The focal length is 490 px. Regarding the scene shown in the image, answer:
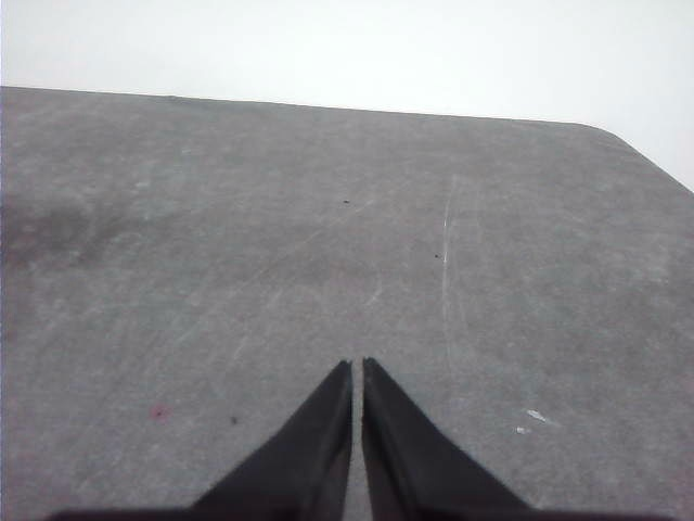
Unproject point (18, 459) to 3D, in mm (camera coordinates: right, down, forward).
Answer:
(-151, 90, 218)

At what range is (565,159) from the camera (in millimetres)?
594

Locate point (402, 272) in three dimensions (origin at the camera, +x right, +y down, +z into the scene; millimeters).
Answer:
(35, 10, 364)

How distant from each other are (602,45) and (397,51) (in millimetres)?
271

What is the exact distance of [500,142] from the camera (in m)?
0.628

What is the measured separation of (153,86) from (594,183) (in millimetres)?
583

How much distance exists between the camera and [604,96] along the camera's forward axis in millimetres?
689

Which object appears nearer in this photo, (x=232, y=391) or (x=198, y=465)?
(x=198, y=465)

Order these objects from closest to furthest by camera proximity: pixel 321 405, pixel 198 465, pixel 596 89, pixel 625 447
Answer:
pixel 321 405 → pixel 198 465 → pixel 625 447 → pixel 596 89

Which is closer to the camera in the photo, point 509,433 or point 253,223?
point 509,433

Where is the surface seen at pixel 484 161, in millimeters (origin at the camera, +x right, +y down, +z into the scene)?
(148, -114, 570)

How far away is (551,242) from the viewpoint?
41.9 cm

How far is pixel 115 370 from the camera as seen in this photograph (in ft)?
0.874

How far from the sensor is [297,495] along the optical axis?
6.9 cm

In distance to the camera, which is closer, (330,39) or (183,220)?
(183,220)

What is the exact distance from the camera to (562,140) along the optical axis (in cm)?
65.0

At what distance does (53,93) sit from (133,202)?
359 mm

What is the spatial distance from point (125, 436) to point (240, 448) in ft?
0.179

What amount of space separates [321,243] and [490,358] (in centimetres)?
16.2

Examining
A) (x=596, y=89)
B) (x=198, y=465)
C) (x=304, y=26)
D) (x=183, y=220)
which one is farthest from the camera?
(x=596, y=89)

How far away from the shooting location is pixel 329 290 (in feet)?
1.118

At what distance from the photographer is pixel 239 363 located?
27.8 centimetres

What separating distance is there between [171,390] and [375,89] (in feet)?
1.774
